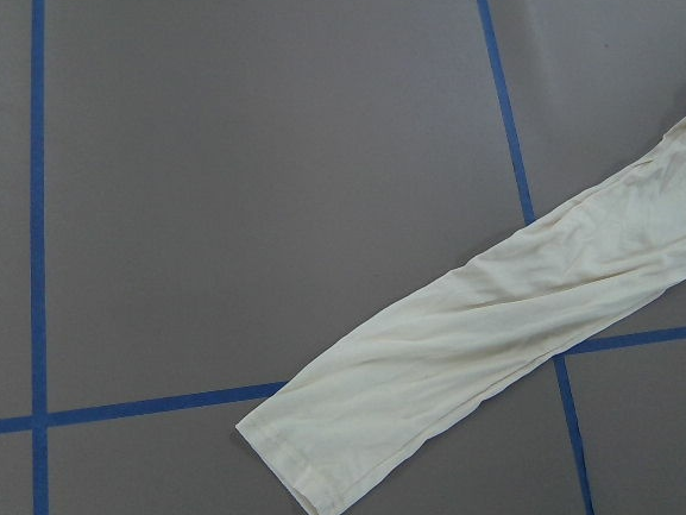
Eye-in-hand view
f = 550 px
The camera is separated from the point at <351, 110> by 19.1 in.
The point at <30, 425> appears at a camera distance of 15.5 in.
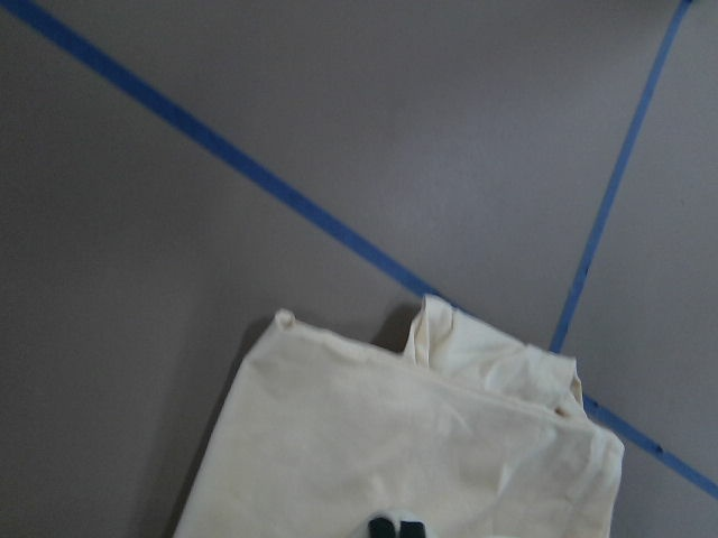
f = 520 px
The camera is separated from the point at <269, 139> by 11.0 in.
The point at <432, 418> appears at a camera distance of 11.1 in.
